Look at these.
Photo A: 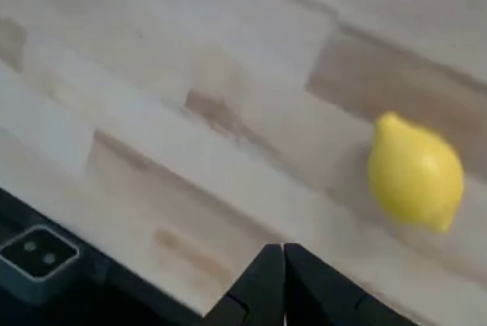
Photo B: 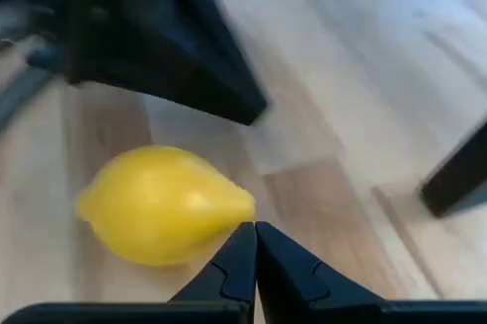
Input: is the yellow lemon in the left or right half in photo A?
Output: Right
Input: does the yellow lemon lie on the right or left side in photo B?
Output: Left
